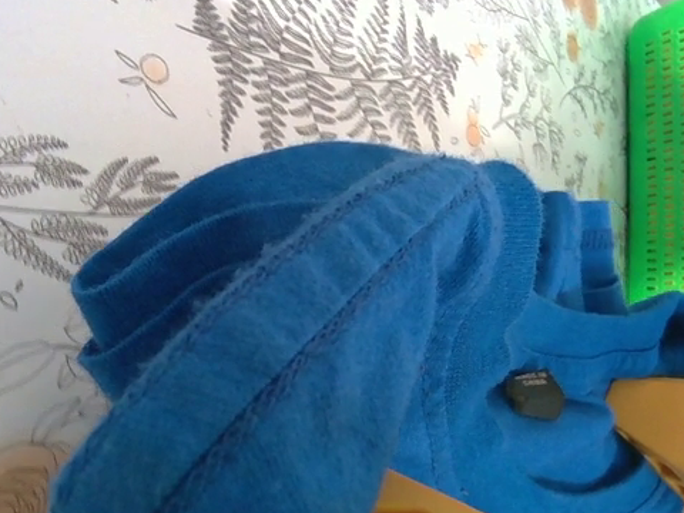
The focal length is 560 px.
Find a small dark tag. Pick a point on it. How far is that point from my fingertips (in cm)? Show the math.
Where the fingertips would meet: at (291, 481), depth ≈ 9.3 cm
Small dark tag: at (532, 395), depth ≈ 15.6 cm
Forward = object depth - fingertip depth = 15.6 - 9.3 = 6.3 cm
Right of the fingertips ≈ 6.8 cm
Down from the fingertips ≈ 0.0 cm
Distance = √(forward² + right² + down²) = √(6.3² + 6.8² + 0.0²) = 9.3 cm
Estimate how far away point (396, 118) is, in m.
0.234
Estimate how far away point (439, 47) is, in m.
0.260
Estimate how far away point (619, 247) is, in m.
0.436
